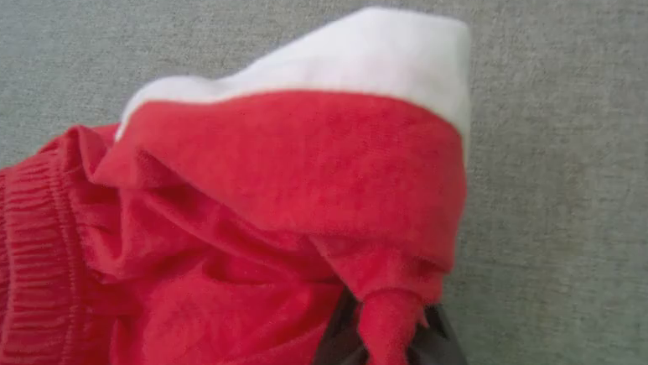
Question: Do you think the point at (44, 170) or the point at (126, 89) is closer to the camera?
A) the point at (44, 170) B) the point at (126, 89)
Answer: A

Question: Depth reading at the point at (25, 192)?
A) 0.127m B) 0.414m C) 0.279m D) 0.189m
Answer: A

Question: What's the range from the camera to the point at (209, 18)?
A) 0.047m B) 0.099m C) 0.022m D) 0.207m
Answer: D

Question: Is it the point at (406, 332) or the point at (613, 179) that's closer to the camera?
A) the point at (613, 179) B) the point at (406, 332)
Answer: B

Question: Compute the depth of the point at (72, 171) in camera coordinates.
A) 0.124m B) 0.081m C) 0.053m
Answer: A

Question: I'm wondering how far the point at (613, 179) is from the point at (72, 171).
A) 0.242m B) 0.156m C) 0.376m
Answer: B

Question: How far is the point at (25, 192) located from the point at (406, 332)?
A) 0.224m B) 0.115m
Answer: B

